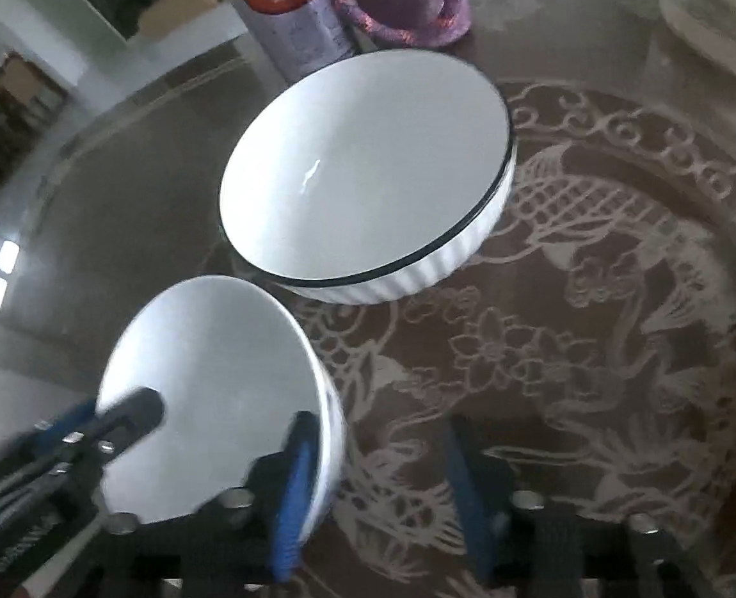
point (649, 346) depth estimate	12.9 cm
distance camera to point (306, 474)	9.4 cm
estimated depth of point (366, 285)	11.5 cm
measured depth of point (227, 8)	183.3 cm
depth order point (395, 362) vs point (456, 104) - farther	point (395, 362)
